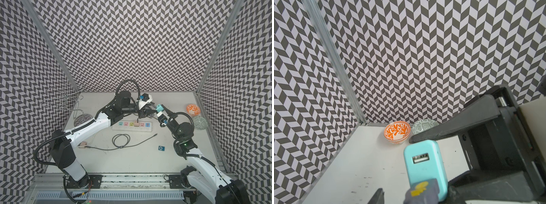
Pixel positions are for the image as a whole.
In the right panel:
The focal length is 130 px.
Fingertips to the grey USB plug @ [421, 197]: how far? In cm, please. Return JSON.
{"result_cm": 2.4}
